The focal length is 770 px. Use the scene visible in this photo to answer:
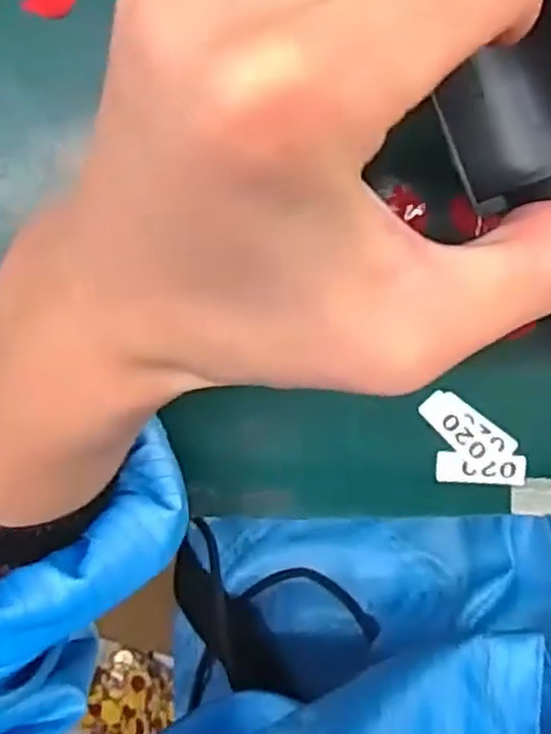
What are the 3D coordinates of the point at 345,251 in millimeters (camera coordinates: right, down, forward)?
(12, -20, 130)

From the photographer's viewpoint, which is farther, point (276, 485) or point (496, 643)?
point (496, 643)

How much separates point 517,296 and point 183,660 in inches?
15.41

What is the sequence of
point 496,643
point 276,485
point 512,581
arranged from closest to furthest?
point 276,485
point 496,643
point 512,581

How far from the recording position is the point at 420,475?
27.2 centimetres

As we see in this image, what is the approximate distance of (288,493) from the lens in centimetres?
27.9

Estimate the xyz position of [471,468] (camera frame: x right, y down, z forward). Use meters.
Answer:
(0.068, 0.033, 0.267)

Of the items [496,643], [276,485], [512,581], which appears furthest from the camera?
[512,581]

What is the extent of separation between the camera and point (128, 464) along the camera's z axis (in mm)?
247

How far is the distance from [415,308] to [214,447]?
14.6cm

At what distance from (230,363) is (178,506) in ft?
0.329

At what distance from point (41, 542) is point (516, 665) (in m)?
0.198

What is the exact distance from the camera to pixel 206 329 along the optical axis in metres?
0.149

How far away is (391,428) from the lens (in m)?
0.269

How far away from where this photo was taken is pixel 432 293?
0.139 m

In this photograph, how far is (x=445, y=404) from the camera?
0.869ft

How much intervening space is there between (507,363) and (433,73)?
16.0cm

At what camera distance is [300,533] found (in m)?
0.461

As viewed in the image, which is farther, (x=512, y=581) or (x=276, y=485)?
(x=512, y=581)

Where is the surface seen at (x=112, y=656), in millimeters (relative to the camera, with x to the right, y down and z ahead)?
(-164, 290, 870)

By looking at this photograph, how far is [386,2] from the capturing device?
0.106 metres

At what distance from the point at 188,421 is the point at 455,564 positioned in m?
0.236
